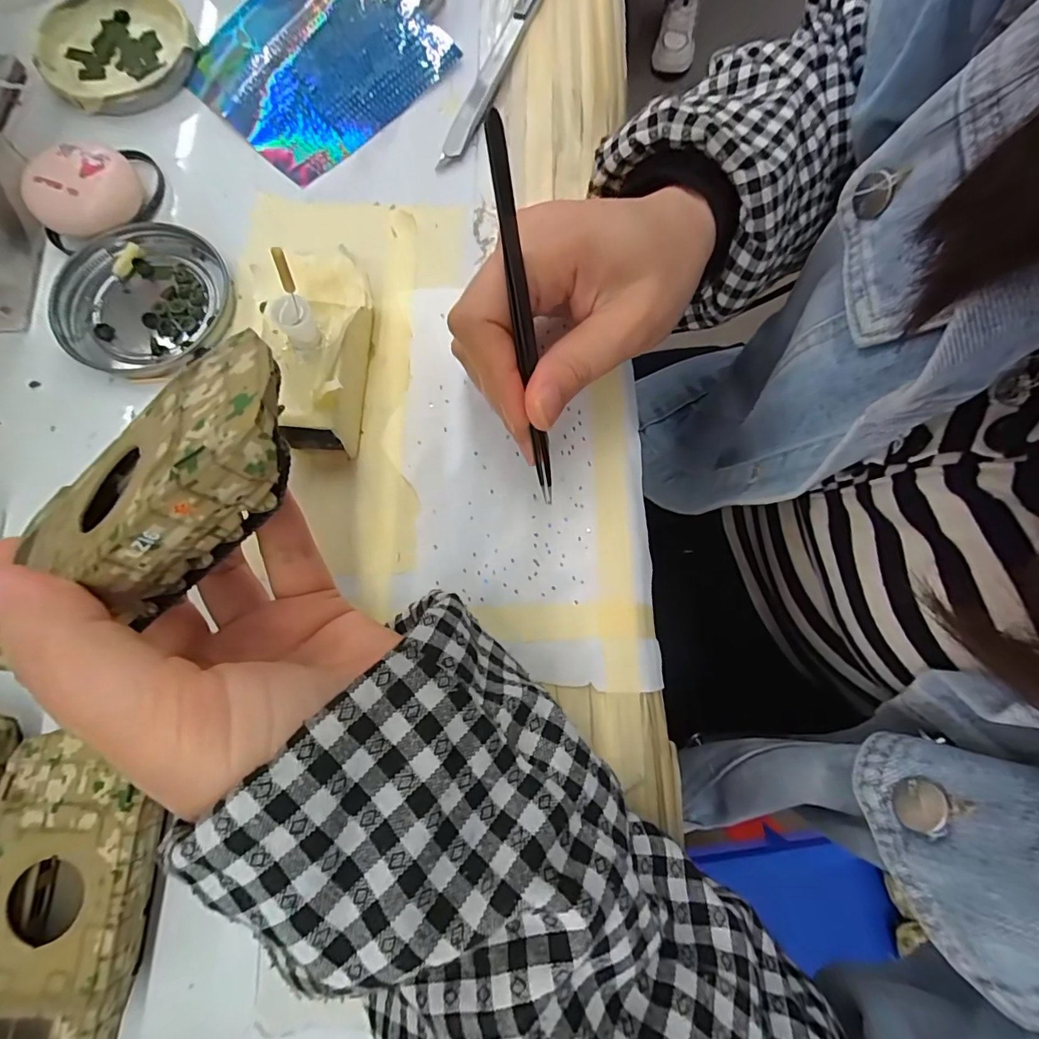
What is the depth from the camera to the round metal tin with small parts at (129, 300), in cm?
23.0
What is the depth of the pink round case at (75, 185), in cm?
23.2
